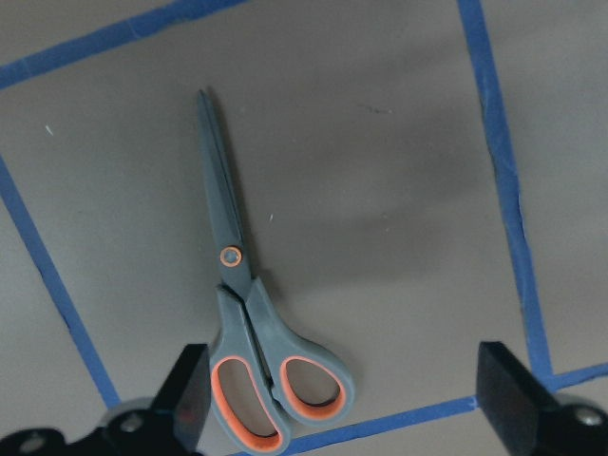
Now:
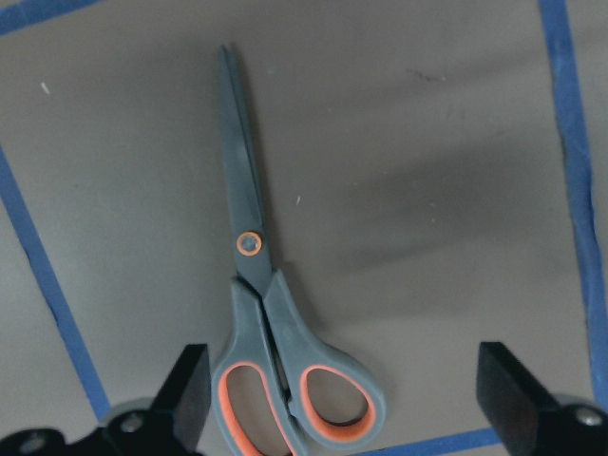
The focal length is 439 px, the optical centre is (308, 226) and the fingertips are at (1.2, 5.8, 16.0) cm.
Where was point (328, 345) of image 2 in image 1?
[302, 338]
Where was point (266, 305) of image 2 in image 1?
[248, 307]
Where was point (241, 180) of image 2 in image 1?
[222, 203]
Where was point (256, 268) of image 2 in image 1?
[238, 276]
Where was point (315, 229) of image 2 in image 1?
[287, 241]
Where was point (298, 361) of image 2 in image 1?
[278, 354]
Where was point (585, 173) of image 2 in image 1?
[513, 185]
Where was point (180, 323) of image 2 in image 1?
[176, 324]
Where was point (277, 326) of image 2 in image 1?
[258, 324]
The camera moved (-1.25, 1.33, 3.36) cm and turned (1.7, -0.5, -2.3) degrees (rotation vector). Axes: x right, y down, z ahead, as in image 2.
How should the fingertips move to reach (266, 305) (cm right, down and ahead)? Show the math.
Match in image 1: (248, 307)
Lens distortion: small
With the camera's turn undone = (248, 307) rotated by (-1.7, 0.5, 2.3) degrees = (248, 318)
Parallax in x = 248 - 266 = -18 px
Pixels from centre = 248 - 308 = -60 px
Depth = (focal length · move right - pixels from centre · move ahead) / parallax = (439 · (-1.25) - (-60) · 3.36) / (-18) = (-548.75 - (-201.6)) / (-18) = -347.15 / (-18) = 19.3 cm
Right of the camera = (x - centre x) · depth / focal length = (266 - 308) · 19.3 / 439 = -1.8 cm
Down from the camera = (y - centre y) · depth / focal length = (305 - 226) · 19.3 / 439 = 3.5 cm
From the fingertips = (right, down, depth) - fingertips = (-1.8, 3.5, 19.3) - (1.2, 5.8, 16.0) = (-3.0, -2.3, 3.3) cm
Would the fingertips close on that exact spot? no
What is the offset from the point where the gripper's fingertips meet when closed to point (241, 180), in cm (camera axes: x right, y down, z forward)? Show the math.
Match in image 1: (222, 203)
Lens distortion: small
With the camera's turn undone = (222, 203) rotated by (-1.7, 0.5, 2.3) degrees = (227, 213)
Parallax in y = 213 - 180 = 33 px
Pixels from centre = 213 - 226 = -13 px
Depth = (focal length · move down - pixels from centre · move ahead) / parallax = (439 · 1.33 - (-13) · 3.36) / 33 = (583.87 - (-43.68)) / 33 = 627.55 / 33 = 19.0 cm
Right of the camera = (x - centre x) · depth / focal length = (241 - 308) · 19.0 / 439 = -2.9 cm
Down from the camera = (y - centre y) · depth / focal length = (180 - 226) · 19.0 / 439 = -2.0 cm
From the fingertips = (right, down, depth) - fingertips = (-2.9, -2.0, 19.0) - (1.2, 5.8, 16.0) = (-4.1, -7.8, 3.0) cm
Would the fingertips close on that exact spot? no
